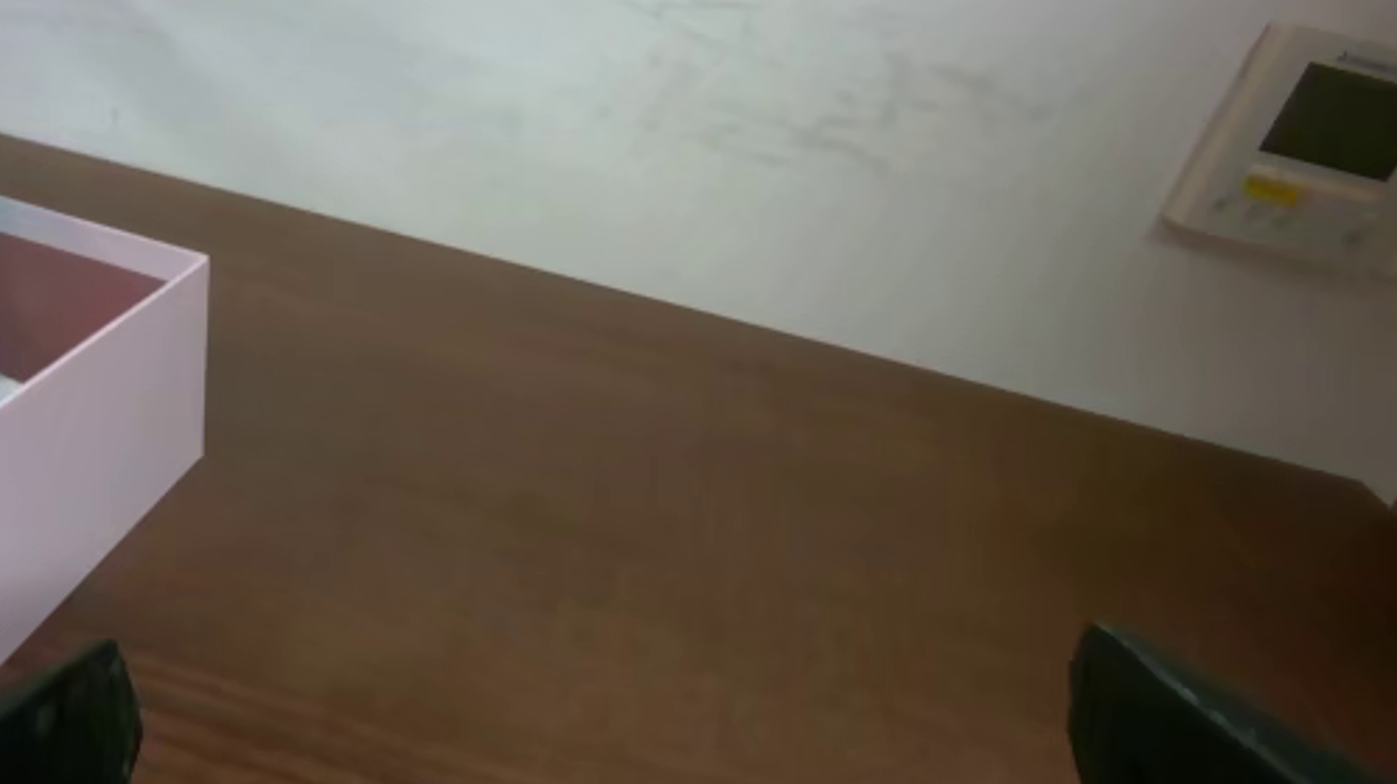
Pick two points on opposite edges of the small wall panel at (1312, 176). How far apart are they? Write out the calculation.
Real span ≈ 13.2 cm
Edges: (1294, 258), (1346, 34)
Span in the image = √((1346 − 1294)² + (258 − 34)²) = 230 px
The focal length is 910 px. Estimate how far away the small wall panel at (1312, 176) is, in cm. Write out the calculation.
Distance from the camera = focal length × real span / span in the image = 910 × 13.2 / 230 = 52.2 cm
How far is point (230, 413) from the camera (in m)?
0.406
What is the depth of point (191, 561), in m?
0.325
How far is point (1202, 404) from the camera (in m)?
0.621
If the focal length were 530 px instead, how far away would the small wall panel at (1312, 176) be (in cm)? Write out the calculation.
Distance from the camera = focal length × real span / span in the image = 530 × 13.2 / 230 = 30.4 cm
